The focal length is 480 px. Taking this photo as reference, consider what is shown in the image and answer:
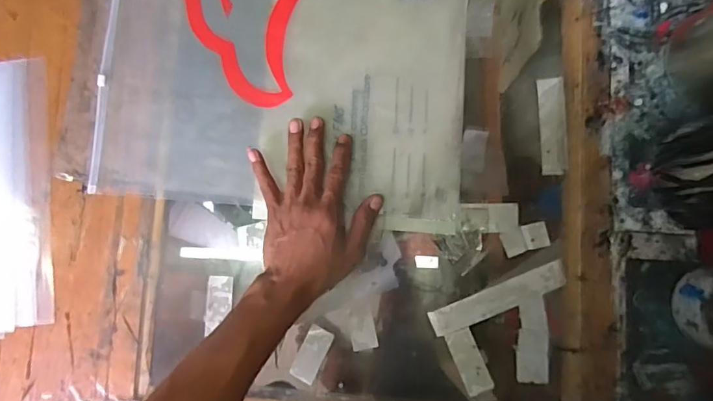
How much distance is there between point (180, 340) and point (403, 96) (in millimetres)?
353

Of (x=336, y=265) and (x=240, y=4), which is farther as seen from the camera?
(x=240, y=4)

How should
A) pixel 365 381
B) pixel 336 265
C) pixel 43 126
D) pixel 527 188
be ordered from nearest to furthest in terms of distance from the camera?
pixel 336 265 → pixel 43 126 → pixel 527 188 → pixel 365 381

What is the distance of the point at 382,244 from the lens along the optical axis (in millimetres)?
1080

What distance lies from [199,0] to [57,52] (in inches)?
6.77

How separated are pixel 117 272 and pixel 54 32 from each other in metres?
0.281

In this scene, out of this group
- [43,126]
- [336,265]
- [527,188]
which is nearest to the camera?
[336,265]

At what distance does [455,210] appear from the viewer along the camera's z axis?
0.500 m

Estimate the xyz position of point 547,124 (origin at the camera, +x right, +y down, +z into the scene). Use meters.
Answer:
(0.195, -0.079, 0.507)

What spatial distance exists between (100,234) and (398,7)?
40.7cm

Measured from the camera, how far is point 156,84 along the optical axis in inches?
20.06

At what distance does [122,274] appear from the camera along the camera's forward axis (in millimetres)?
509

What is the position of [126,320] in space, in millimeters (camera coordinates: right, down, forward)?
(-245, 127, 502)

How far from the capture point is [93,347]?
1.638 ft

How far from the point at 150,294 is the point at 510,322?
0.375 m

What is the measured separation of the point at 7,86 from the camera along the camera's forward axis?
0.513 metres

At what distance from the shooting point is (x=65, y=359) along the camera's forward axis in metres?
0.497

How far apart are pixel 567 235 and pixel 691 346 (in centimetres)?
14.8

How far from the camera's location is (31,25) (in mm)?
513

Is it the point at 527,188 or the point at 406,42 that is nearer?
the point at 406,42

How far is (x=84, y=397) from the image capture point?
0.495 metres

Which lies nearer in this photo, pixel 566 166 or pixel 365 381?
pixel 566 166

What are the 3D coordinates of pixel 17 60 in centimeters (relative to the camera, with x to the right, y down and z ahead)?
(-38.1, -15.7, 50.4)
